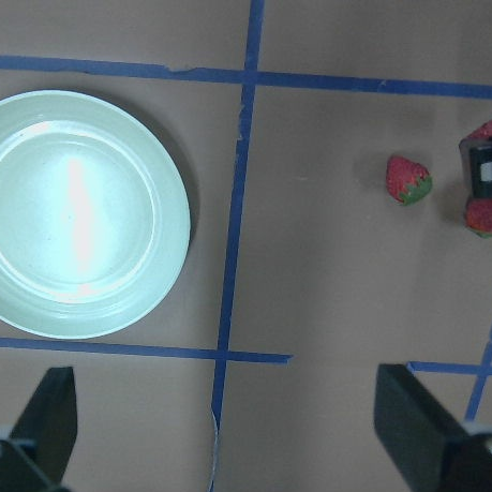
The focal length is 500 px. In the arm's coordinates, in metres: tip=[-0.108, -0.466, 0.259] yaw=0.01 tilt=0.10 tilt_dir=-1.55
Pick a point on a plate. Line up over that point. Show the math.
Plate: at (62, 209)
Where the gripper would land: (208, 205)
Offset right in the picture ≈ -0.119 m
Offset up in the picture ≈ -0.001 m
Picture right, in the arm's axes = (cos(yaw), sin(yaw)) = (cos(0.01), sin(0.01)) = (1.000, 0.010)
Picture up, in the arm's axes = (-sin(yaw), cos(yaw)) = (-0.010, 1.000)
Move = offset right × picture right + offset up × picture up = -0.119 × (1.000, 0.010) + (-0.001) × (-0.010, 1.000) = (-0.119, -0.002) m
New position = tip + move = (-0.108, -0.466) + (-0.119, -0.002) = (-0.227, -0.468) m
Distance to move = √((-0.119)² + (-0.002)²) = 0.119 m
Lined up already (within 0.02 m)? 0.119 ≥ 0.02, so no
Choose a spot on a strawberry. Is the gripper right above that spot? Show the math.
Strawberry: at (407, 177)
Where the gripper would land: (208, 205)
Offset right in the picture ≈ 0.146 m
Offset up in the picture ≈ 0.025 m
Picture right, in the arm's axes = (cos(yaw), sin(yaw)) = (cos(0.01), sin(0.01)) = (1.000, 0.010)
Picture up, in the arm's axes = (-sin(yaw), cos(yaw)) = (-0.010, 1.000)
Move = offset right × picture right + offset up × picture up = 0.146 × (1.000, 0.010) + 0.025 × (-0.010, 1.000) = (0.146, 0.026) m
New position = tip + move = (-0.108, -0.466) + (0.146, 0.026) = (0.038, -0.440) m
Distance to move = √(0.146² + 0.026²) = 0.148 m
Lined up (within 0.02 m)? 0.148 ≥ 0.02, so no
